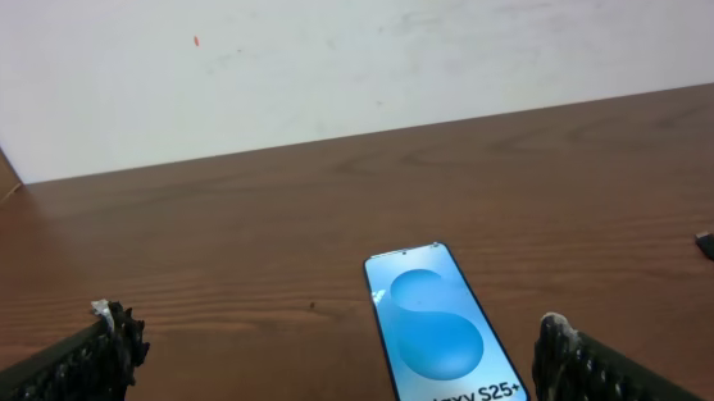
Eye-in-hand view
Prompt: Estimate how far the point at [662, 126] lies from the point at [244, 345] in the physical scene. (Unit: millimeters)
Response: It's about 530 mm.

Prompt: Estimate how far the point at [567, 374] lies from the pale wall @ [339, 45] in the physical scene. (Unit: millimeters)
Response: It's about 530 mm.

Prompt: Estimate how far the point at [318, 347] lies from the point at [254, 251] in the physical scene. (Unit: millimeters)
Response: It's about 144 mm.

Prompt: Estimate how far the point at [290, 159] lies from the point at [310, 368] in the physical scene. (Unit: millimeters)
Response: It's about 348 mm.

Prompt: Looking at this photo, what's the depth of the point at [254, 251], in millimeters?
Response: The depth is 413 mm.

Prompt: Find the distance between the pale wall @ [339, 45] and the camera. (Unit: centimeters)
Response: 55.3 cm, roughly.

